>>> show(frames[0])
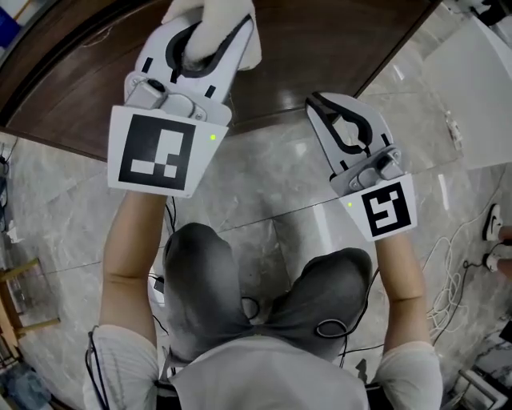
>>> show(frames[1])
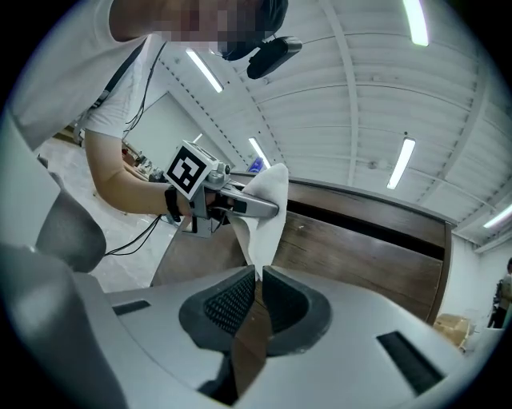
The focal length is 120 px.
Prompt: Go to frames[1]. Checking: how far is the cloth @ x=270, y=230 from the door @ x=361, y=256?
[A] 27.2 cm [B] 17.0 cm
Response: B

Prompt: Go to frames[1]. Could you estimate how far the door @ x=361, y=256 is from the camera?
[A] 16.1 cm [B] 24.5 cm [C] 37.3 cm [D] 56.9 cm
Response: A

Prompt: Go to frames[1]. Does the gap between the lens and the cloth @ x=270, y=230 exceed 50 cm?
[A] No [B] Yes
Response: A

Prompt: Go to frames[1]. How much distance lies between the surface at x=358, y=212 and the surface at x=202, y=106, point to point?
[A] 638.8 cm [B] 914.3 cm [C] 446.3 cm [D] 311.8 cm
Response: C

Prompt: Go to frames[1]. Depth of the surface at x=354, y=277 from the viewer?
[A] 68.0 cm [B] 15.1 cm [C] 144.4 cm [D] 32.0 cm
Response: B

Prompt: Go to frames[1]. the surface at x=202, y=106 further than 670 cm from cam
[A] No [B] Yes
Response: A

